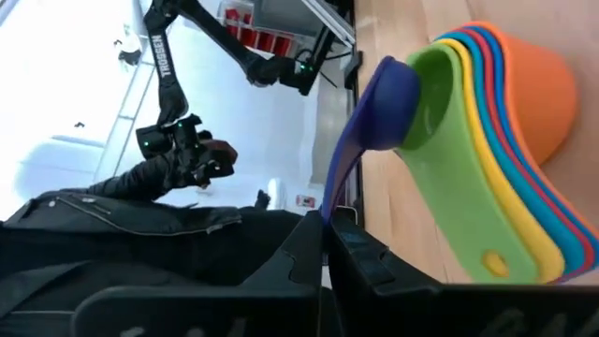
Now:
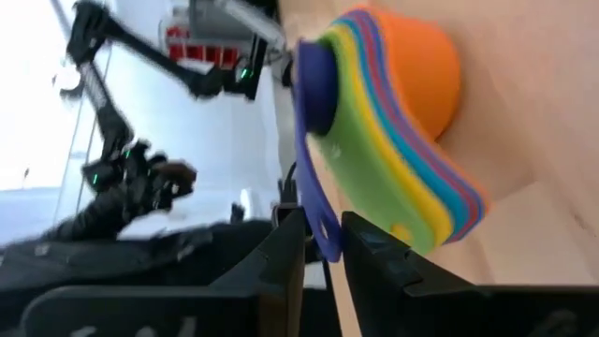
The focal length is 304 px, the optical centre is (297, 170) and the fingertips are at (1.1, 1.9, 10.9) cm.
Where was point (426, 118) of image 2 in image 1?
[531, 144]
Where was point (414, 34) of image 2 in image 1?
[531, 60]
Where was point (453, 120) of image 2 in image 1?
[560, 149]
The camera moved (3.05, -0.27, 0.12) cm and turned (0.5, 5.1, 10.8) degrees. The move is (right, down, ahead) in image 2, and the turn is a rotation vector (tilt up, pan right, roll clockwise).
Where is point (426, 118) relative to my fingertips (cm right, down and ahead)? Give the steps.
Same point in image 1: (531, 144)
Lens distortion: small
Without the rotation = (531, 144) rotated by (-0.5, -5.1, -10.8) degrees = (482, 110)
Parallax in x = 482 - 426 = 56 px
Pixels from centre = 482 - 297 = 185 px
Depth = (focal length × move right - pixels from centre × move ahead) / parallax = (304 × 3.05 - 185 × 0.12) / 56 = (927.2 - 22.2) / 56 = 905 / 56 = 16.2 cm
Right of the camera = (x - centre x) × depth / focal length = (426 - 297) × 16.2 / 304 = 6.9 cm
Down from the camera = (y - centre y) × depth / focal length = (118 - 170) × 16.2 / 304 = -2.8 cm
Offset = (right, down, depth) - fingertips = (6.9, -2.8, 16.2) - (1.1, 1.9, 10.9) = (5.8, -4.7, 5.3) cm
Between the fingers? no
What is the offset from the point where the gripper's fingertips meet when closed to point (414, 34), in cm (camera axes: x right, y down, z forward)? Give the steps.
Same point in image 1: (531, 60)
Lens distortion: small
Without the rotation = (531, 60) rotated by (-0.5, -5.1, -10.8) degrees = (468, 32)
Parallax in x = 468 - 414 = 54 px
Pixels from centre = 468 - 297 = 171 px
Depth = (focal length × move right - pixels from centre × move ahead) / parallax = (304 × 3.05 - 171 × 0.12) / 54 = (927.2 - 20.52) / 54 = 906.68 / 54 = 16.8 cm
Right of the camera = (x - centre x) × depth / focal length = (414 - 297) × 16.8 / 304 = 6.5 cm
Down from the camera = (y - centre y) × depth / focal length = (34 - 170) × 16.8 / 304 = -7.5 cm
Offset = (right, down, depth) - fingertips = (6.5, -7.5, 16.8) - (1.1, 1.9, 10.9) = (5.4, -9.4, 5.9) cm
Between the fingers? no
